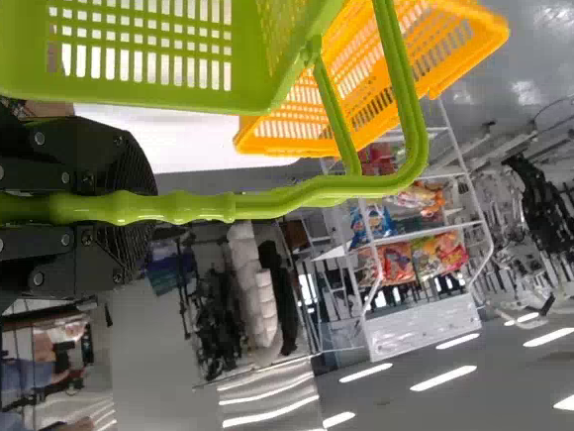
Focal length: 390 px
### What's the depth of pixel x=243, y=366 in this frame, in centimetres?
The camera is 382.6 centimetres from pixel x=243, y=366.

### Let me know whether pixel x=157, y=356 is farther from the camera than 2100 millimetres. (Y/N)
Y

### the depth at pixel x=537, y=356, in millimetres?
Looks like 6114 millimetres.

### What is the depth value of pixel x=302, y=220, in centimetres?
438.4 centimetres.

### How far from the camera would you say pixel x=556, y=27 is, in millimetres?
It's about 2126 millimetres away.

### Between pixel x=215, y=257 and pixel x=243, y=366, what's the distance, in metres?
Around 1.104 metres, point to point.

